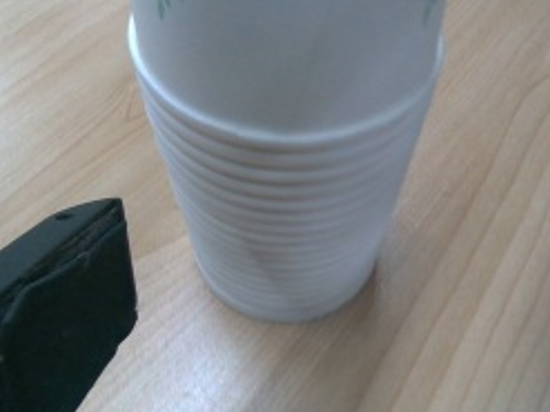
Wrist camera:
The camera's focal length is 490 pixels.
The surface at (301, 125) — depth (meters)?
0.093 m
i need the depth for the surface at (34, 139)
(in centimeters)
22.6 cm
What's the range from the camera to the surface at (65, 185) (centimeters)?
21.1 cm
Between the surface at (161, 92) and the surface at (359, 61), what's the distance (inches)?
1.6 in
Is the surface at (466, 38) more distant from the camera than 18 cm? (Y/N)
Y
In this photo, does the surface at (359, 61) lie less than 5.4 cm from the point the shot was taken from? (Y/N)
N
